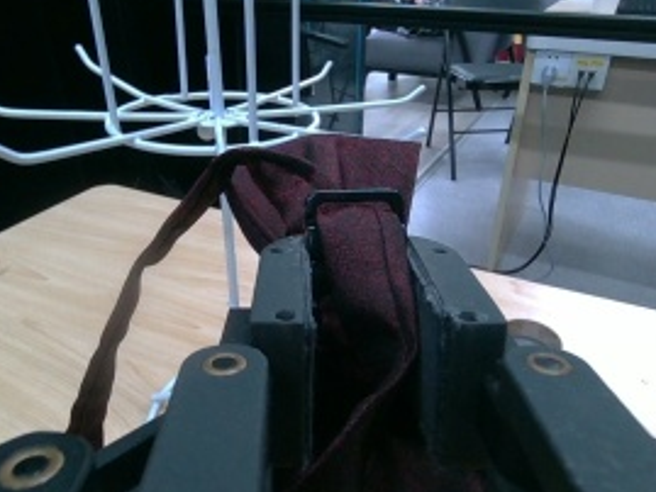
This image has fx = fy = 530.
The distance from the camera to pixel [108, 278] is 495 millimetres.
The camera sees pixel [627, 91] at a depth of 1337 millimetres.
The distance from the camera to pixel [508, 449] is 69 millimetres.
Seen from the camera, pixel [474, 42] lies at a depth of 2629 millimetres.
